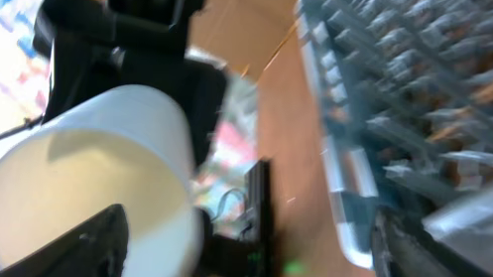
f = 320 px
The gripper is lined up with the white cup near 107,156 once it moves 4.6 cm left and 1.4 cm up.
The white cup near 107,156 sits 10.8 cm from the camera.
